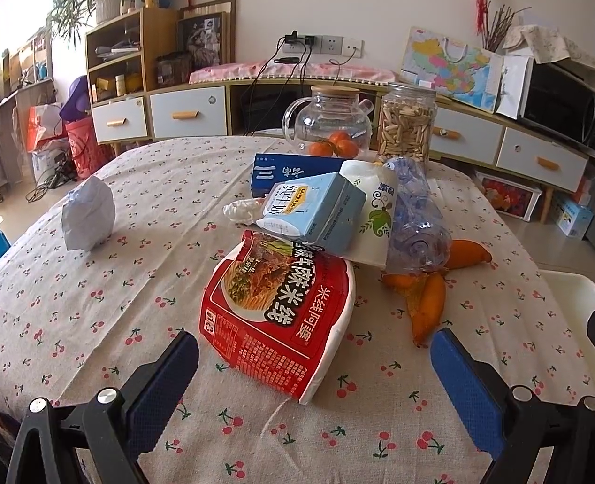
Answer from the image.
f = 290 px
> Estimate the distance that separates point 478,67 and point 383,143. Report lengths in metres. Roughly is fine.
Around 0.91 metres, point to point.
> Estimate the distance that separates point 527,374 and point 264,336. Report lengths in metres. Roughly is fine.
Around 0.21 metres, point to point.
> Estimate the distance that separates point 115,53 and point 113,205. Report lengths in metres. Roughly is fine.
Around 1.17 metres, point to point.
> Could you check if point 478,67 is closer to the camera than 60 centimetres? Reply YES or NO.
NO.
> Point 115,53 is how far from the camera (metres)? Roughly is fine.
I'd estimate 0.89 metres.
